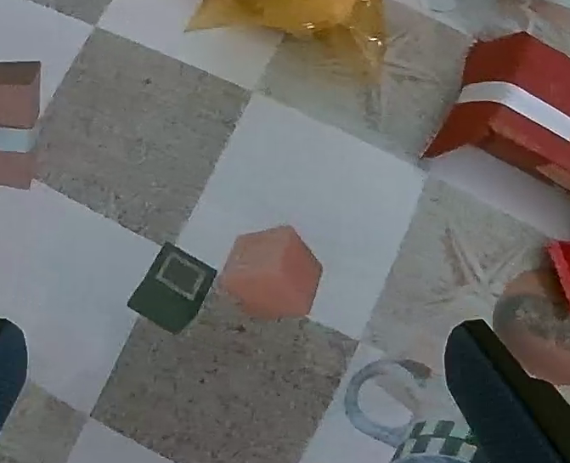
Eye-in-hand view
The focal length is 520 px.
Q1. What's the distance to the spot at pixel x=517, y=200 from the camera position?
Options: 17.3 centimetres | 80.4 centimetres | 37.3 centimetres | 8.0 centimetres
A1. 17.3 centimetres

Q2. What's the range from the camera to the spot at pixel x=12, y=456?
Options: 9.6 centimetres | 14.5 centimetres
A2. 14.5 centimetres

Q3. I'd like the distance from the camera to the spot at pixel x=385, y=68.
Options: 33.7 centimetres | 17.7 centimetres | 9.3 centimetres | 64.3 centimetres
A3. 17.7 centimetres

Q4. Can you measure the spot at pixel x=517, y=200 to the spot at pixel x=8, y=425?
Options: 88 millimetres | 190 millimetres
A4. 190 millimetres

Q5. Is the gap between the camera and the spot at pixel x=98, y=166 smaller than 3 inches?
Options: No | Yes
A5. No

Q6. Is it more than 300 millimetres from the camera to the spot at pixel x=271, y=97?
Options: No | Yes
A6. No

